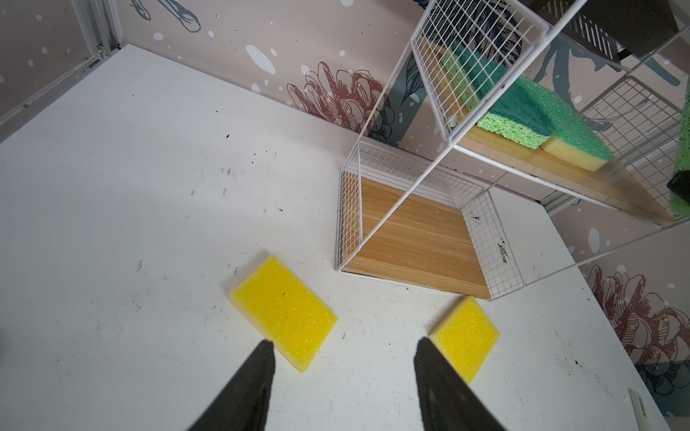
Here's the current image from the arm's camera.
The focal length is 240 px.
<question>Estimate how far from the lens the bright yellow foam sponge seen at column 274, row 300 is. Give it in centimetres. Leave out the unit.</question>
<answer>28.5</answer>
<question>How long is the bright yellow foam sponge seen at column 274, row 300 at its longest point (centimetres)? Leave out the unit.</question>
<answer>11.2</answer>
